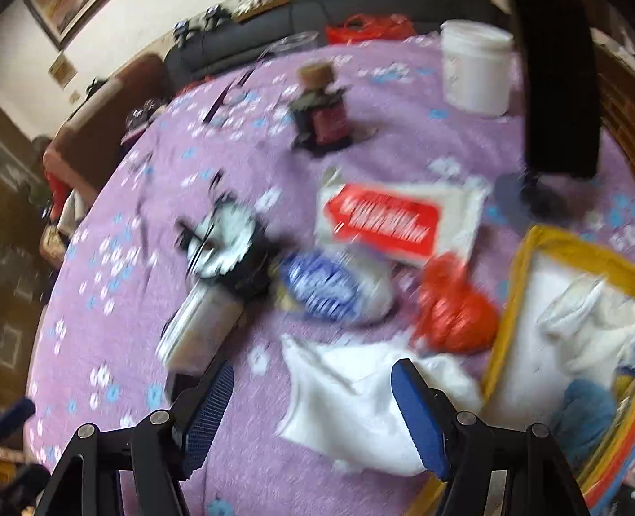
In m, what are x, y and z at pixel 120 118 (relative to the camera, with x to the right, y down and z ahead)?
(-1.054, -0.800, 1.076)

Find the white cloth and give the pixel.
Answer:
(351, 410)

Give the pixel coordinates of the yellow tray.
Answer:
(585, 257)

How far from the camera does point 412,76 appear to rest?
12.82 inches

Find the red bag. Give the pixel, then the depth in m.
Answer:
(450, 311), 0.137 m

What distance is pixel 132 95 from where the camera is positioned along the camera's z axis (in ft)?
3.635

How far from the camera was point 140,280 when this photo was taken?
260mm

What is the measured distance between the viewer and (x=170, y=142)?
0.423 meters

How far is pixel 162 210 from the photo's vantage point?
0.309 metres

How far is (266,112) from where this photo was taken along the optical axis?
360 mm

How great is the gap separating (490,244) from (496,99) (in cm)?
19.3

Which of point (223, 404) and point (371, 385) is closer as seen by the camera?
point (223, 404)

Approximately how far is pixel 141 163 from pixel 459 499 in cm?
57.5

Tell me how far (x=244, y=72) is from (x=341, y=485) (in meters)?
0.704

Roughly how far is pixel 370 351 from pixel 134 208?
1.257 ft

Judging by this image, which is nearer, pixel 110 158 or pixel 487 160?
pixel 487 160

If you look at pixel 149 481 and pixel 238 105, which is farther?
pixel 238 105

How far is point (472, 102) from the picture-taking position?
9.50 inches

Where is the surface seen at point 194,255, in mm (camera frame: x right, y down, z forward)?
(-85, -3, 178)

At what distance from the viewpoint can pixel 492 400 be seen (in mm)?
125
